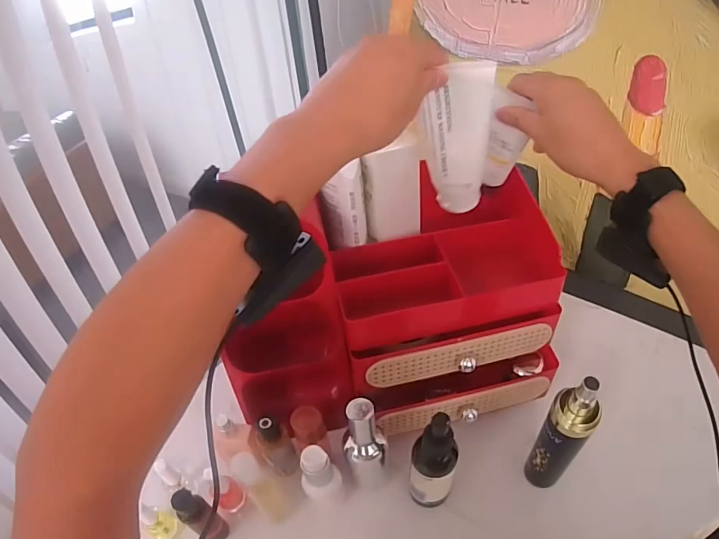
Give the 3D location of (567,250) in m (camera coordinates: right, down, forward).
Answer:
(0.403, -0.042, 0.863)

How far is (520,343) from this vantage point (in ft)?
1.51

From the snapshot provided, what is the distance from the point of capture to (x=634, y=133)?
0.74 meters

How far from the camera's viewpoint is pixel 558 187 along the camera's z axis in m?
0.84

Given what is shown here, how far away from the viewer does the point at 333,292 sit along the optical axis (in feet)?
1.43

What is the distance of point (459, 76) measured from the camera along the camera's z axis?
0.35 meters

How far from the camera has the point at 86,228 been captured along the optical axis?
0.67m

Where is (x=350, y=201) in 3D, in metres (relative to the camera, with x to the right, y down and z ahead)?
(-0.008, -0.064, 0.448)

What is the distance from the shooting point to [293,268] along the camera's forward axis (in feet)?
0.97

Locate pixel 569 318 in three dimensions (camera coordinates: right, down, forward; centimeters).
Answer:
(28.8, 6.2, 60.4)

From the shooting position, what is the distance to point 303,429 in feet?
1.40

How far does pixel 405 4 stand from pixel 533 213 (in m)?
0.68

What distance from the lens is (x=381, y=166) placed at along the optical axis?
441mm

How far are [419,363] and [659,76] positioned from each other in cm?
70.9

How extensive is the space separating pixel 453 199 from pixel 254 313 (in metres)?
0.25
